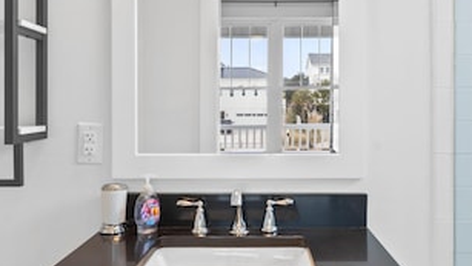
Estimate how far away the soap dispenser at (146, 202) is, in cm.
181.5
